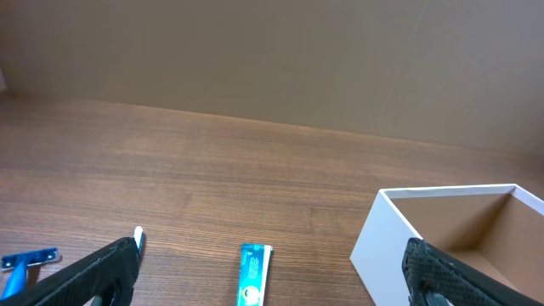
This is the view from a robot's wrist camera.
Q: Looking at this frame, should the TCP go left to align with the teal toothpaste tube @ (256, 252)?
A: yep
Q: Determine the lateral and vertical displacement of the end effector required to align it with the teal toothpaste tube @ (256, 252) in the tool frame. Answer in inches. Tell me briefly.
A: Shift 0.7in left and 6.0in down.
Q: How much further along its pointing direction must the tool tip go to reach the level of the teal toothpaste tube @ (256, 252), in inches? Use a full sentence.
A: For the fingertips to be even with the teal toothpaste tube @ (256, 252), the arm must advance 5.8in.
